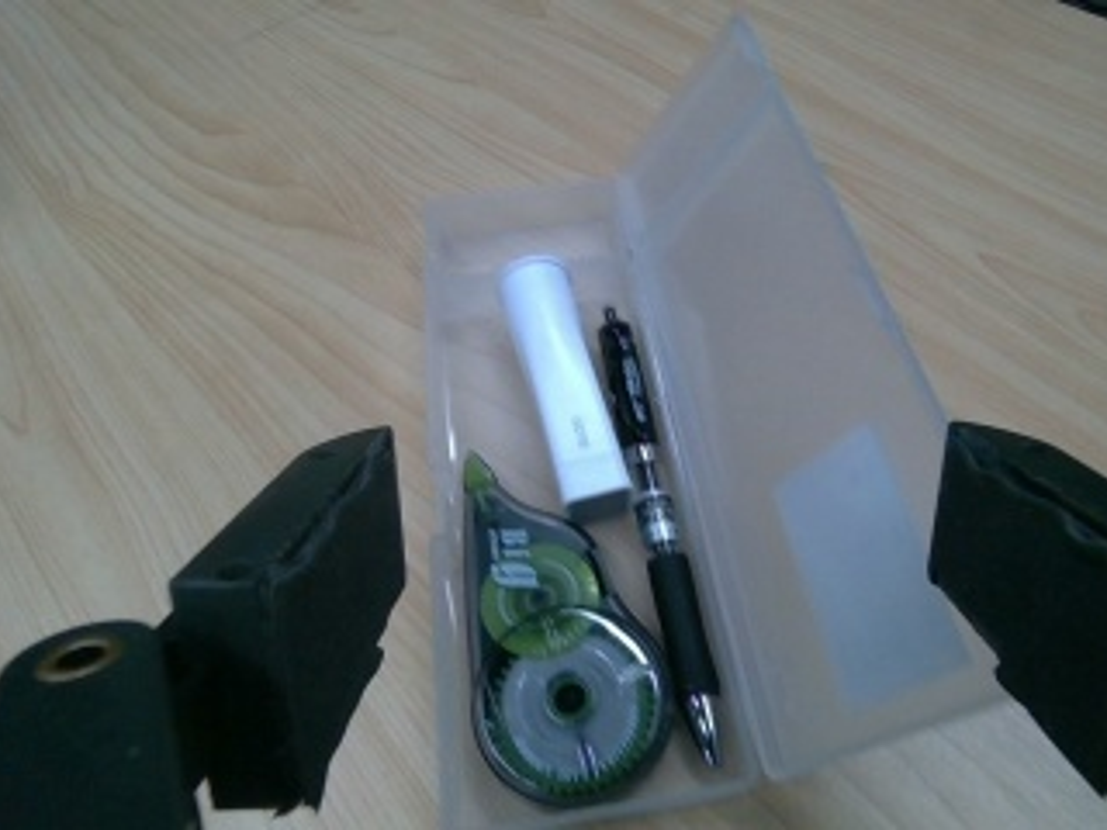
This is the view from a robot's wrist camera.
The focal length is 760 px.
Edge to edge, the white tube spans 0.02 m.
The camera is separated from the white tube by 0.23 m.
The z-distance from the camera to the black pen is 0.21 m.
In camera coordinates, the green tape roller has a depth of 0.19 m.
